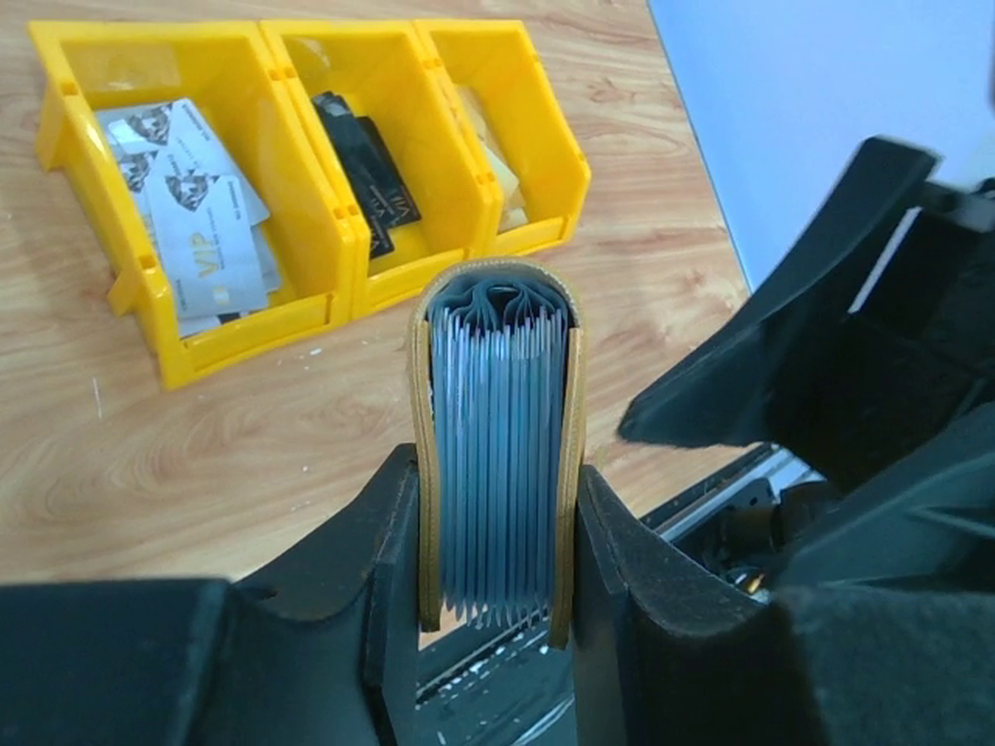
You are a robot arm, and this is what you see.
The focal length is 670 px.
the card holder at (495, 345) width across = 0.029 m.
the card holder at (495, 345) maximum length = 0.064 m.
